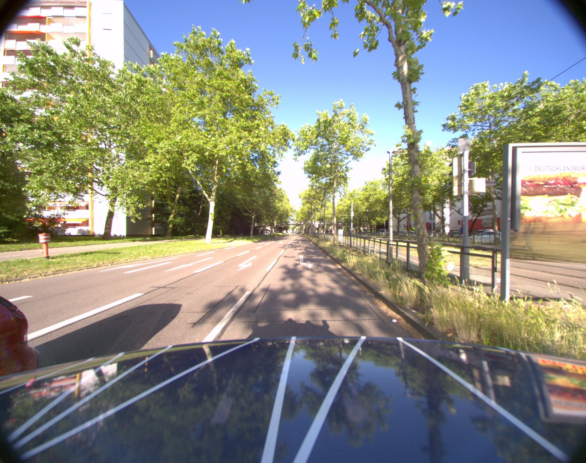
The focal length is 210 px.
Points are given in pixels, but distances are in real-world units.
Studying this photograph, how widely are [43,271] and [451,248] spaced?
23717mm

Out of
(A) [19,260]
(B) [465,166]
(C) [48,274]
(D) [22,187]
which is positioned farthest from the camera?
(D) [22,187]

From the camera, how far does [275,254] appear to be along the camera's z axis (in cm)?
1551

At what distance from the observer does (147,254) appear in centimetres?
1384

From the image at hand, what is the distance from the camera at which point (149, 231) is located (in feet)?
134

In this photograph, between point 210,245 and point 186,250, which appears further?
point 210,245

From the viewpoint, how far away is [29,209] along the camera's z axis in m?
14.2

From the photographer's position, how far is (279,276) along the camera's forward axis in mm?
7835

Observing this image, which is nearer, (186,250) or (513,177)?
(513,177)

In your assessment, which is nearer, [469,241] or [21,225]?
[469,241]

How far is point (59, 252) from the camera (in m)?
13.2

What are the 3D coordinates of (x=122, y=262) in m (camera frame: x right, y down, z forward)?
(-9.54, 1.57, 11.43)

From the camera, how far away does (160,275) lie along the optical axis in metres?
8.78

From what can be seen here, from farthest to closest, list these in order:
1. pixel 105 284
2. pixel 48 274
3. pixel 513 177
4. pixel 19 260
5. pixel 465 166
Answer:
pixel 19 260
pixel 48 274
pixel 105 284
pixel 465 166
pixel 513 177

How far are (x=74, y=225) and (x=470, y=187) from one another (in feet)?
171

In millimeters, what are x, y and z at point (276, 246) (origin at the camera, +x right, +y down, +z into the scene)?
(-1967, 1458, 23044)

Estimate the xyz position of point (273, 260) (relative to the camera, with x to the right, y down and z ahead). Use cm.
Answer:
(-122, 159, 1241)

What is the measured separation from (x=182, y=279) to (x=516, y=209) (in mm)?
9270

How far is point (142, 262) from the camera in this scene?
40.4 ft

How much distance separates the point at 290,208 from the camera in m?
63.4

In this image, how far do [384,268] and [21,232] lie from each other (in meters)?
23.6

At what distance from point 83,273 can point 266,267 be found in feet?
26.7

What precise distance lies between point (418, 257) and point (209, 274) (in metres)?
7.71
